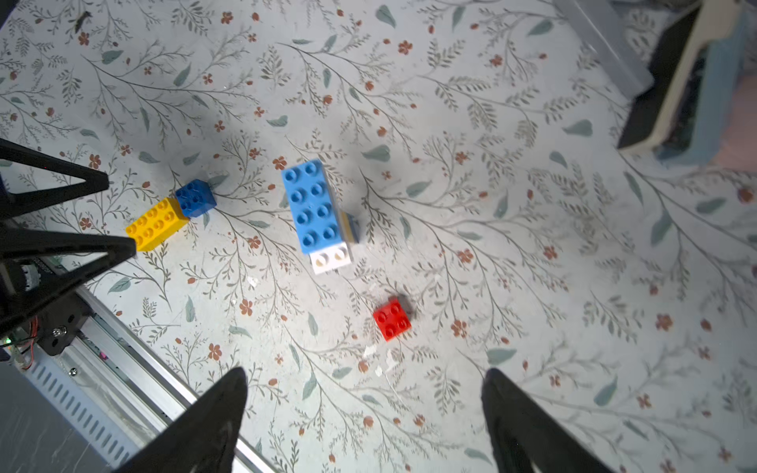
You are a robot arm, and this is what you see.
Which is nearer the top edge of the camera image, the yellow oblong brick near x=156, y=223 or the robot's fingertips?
the yellow oblong brick near x=156, y=223
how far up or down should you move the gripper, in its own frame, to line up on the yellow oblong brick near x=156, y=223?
down 1.8 inches
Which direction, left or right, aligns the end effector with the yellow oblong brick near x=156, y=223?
left
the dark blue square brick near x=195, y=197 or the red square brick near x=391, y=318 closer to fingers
the red square brick
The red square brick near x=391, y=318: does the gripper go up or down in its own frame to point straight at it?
down
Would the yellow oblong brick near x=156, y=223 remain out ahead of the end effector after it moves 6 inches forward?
yes
